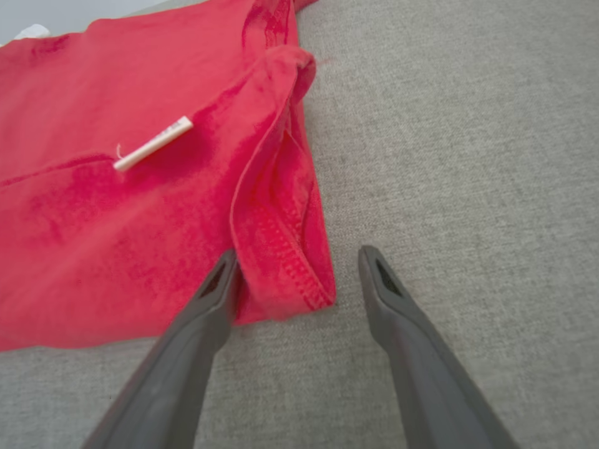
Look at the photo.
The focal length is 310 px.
From the camera, how far is pixel (448, 153)? Answer: Roughly 11.8 cm from the viewpoint.
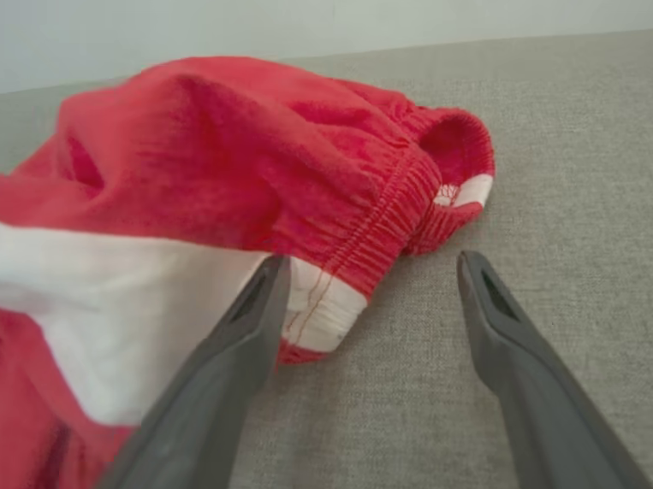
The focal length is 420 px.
From the camera, how far is pixel (162, 134)? Answer: Roughly 9.3 cm from the viewpoint.
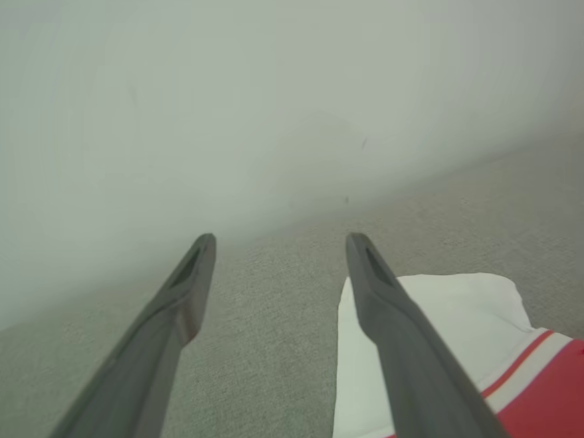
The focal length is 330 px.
From the camera, how far is pixel (114, 116)? Answer: Roughly 32.9 cm from the viewpoint.
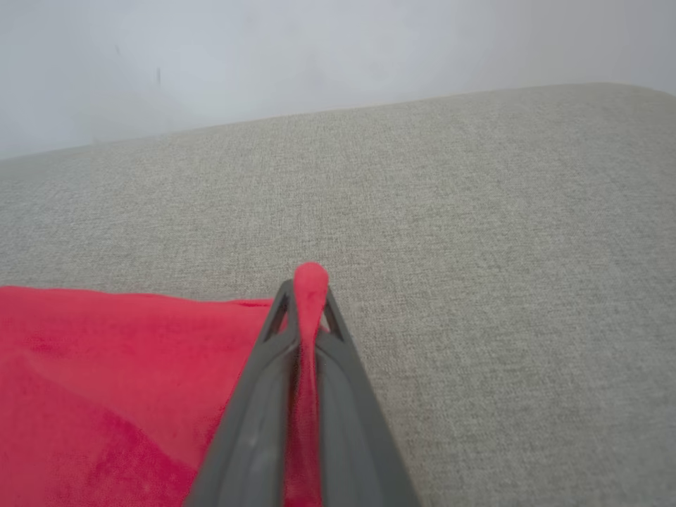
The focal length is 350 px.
From the camera, how far is pixel (136, 109)? Answer: Roughly 41.9 cm from the viewpoint.
